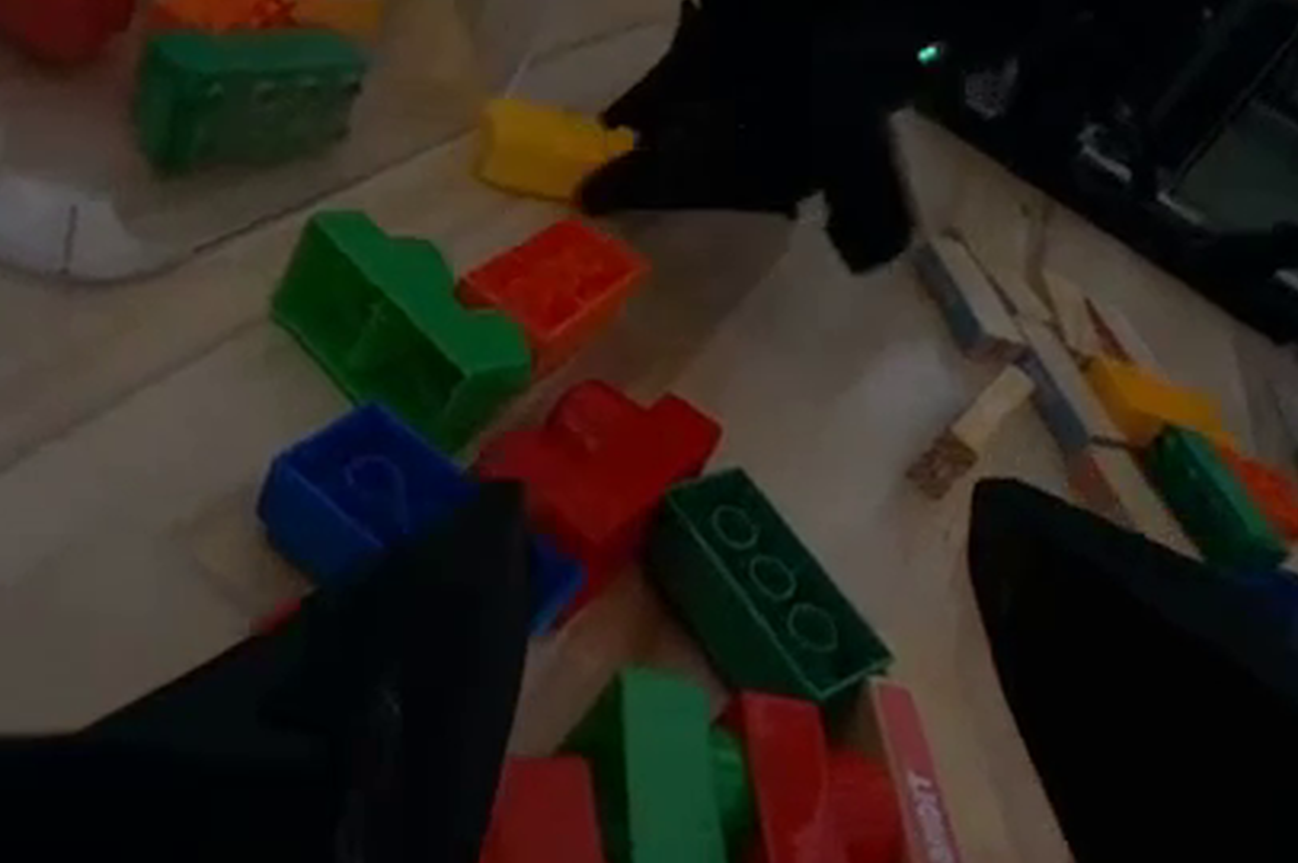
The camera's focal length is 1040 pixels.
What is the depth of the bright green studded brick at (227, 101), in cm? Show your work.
Actual size ≈ 6.4 cm
Opposite edges: (135, 104), (352, 98)
Apparent size = sqrt((352 - 135)^2 + (104 - 98)^2) = 217 px
Depth = focal length * actual size / apparent size = 1040 * 6.4 / 217 = 30.7 cm
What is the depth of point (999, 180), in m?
0.697
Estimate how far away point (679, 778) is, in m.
0.197
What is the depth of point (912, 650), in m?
0.303
